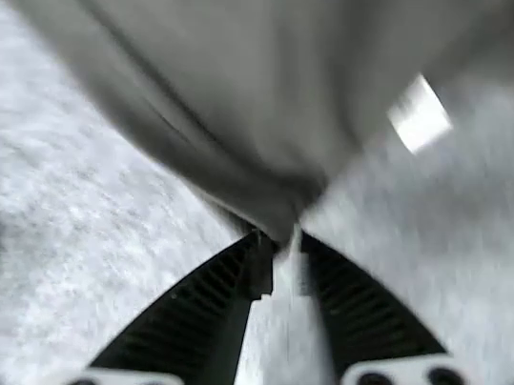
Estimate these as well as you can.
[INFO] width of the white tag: 1.9 cm
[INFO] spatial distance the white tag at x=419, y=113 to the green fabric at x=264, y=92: 5.8 cm
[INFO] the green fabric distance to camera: 15.4 cm
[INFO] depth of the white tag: 16.0 cm
